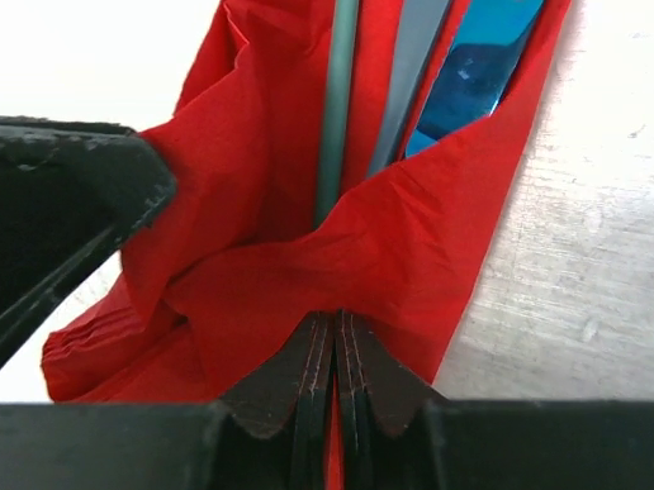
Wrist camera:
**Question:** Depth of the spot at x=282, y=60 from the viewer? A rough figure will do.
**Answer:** 15 cm

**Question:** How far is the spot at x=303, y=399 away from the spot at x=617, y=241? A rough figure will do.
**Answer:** 9 cm

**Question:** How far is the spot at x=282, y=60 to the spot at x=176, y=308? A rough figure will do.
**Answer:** 8 cm

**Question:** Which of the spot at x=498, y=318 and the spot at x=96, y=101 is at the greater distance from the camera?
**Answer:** the spot at x=96, y=101

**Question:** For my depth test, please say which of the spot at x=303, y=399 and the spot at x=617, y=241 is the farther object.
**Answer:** the spot at x=617, y=241

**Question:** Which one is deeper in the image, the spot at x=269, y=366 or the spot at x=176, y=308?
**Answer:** the spot at x=176, y=308

